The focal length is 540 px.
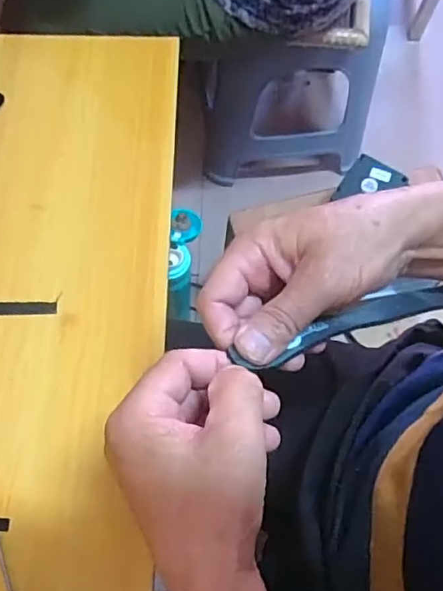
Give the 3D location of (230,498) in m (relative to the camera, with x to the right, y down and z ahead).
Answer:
(0.004, 0.086, 0.221)

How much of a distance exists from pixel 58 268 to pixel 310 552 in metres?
0.291

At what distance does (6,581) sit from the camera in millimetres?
305

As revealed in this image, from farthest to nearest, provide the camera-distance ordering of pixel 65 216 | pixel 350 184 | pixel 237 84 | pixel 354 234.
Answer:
pixel 237 84, pixel 350 184, pixel 65 216, pixel 354 234

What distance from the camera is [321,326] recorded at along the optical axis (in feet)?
1.005

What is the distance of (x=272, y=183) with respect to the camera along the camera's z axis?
3.566 ft

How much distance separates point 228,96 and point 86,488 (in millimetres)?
813

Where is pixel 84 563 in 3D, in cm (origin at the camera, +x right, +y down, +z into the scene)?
(-8.7, 17.1, 31.9)

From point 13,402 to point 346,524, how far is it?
0.268 m

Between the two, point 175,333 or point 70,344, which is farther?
point 175,333

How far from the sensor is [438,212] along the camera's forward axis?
0.991ft

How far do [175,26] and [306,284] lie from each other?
544mm

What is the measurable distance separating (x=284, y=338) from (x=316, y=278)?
0.035 meters

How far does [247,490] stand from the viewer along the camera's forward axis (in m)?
0.222

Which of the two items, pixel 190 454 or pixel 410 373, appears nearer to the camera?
pixel 190 454

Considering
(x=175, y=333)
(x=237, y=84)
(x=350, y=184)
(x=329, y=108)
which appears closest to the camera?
(x=175, y=333)

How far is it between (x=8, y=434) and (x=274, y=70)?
0.795 metres

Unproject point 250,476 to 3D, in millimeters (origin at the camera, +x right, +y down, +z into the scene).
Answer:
(12, 78, 224)

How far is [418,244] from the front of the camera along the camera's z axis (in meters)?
0.309

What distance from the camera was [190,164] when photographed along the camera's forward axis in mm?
1057

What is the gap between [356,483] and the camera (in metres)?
0.421

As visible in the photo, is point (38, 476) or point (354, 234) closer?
point (354, 234)

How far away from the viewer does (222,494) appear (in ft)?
0.725
